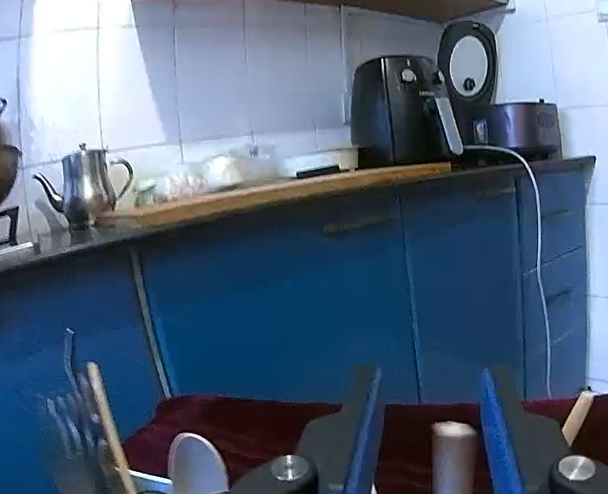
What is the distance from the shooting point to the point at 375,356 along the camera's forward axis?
32.85 inches

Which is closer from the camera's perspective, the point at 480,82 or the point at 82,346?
the point at 82,346

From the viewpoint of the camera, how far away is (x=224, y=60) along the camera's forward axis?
117.4cm

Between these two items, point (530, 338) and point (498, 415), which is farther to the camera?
point (530, 338)

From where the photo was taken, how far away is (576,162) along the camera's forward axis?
117.3 centimetres

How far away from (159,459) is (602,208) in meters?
1.340

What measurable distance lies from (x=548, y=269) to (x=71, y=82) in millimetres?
1279

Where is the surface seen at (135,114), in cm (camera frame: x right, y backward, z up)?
(-41.2, -106.7, 30.5)

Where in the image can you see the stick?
[453, 488]

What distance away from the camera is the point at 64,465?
7.32 inches

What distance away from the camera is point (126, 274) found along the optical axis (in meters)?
0.597

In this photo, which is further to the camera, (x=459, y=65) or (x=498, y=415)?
(x=459, y=65)

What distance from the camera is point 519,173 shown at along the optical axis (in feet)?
3.414

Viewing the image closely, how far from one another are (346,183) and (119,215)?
384 mm

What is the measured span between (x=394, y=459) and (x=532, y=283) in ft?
2.955

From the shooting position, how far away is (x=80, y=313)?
0.564m

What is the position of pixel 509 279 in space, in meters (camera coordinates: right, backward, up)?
(0.476, -1.049, -0.076)

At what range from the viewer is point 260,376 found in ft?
2.329
